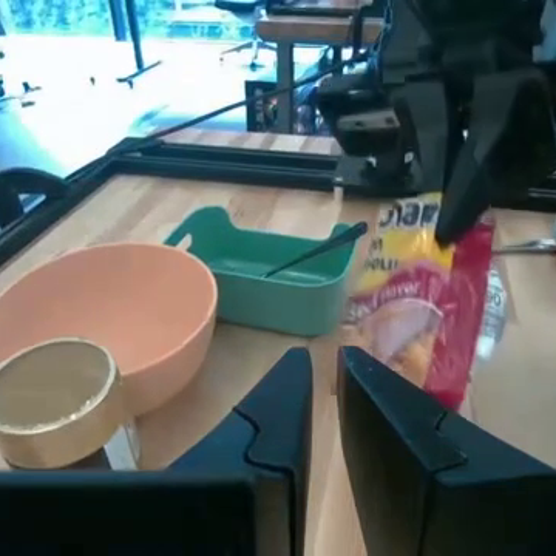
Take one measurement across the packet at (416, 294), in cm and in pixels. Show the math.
Real size ≈ 5.7 cm
Edges: (358, 280), (483, 310)
Size in the image = √((483 − 358)² + (310 − 280)²) = 129 px
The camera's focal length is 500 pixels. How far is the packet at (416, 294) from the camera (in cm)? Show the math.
Distance from the camera = focal length × real size ÷ size in the image = 500 × 5.7 ÷ 129 = 22.1 cm
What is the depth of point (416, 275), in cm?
21.7
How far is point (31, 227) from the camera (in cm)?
54.7
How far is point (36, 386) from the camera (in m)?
0.237
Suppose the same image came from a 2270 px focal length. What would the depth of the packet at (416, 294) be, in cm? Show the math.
Distance from the camera = focal length × real size ÷ size in the image = 2270 × 5.7 ÷ 129 = 100.3 cm
